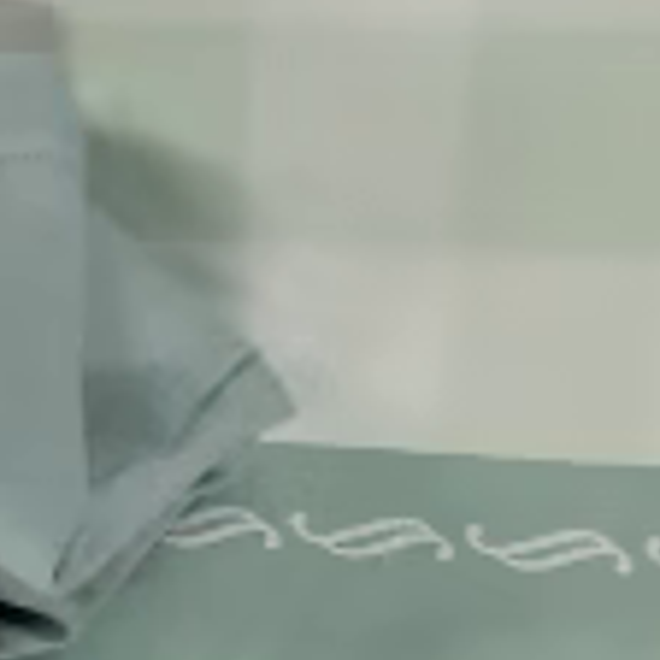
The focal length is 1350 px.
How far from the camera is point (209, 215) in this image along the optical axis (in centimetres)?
27.6

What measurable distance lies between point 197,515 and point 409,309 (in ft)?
0.21

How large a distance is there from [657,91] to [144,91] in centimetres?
9.6

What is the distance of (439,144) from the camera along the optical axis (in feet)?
0.89

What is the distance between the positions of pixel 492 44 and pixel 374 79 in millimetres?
22

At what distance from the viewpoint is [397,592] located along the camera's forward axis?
0.29 meters

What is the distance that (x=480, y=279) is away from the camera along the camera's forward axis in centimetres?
27.8

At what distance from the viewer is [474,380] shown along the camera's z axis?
28.3 centimetres

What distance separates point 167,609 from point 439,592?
2.37 inches

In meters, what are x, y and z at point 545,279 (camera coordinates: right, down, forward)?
(0.042, -0.009, 0.278)

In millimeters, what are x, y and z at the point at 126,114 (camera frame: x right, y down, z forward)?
(-40, -42, 272)

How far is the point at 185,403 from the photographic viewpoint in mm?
283

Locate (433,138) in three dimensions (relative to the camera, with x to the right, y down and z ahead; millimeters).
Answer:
(19, -36, 272)

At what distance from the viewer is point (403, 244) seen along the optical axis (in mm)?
277

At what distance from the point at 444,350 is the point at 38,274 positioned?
85 mm

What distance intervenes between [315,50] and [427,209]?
0.04 metres

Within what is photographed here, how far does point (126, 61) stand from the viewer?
26.9 centimetres

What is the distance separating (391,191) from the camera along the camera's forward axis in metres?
0.27
